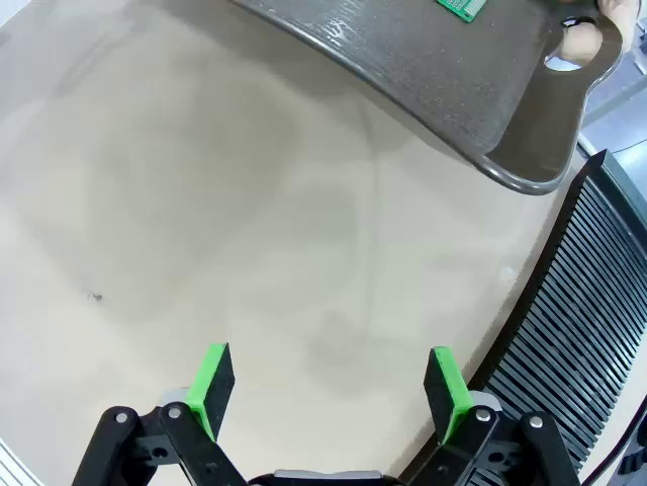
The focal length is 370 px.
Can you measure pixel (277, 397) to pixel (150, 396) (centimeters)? Just about 9.8 cm.
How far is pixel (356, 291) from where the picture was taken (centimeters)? 27.2 cm or so.
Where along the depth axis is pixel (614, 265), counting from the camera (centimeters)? Maybe 29.0 cm.
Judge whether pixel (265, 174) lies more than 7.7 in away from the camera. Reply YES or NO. YES
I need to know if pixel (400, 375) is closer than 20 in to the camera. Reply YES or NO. YES
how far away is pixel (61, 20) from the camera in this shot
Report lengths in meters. That's 0.264 m.
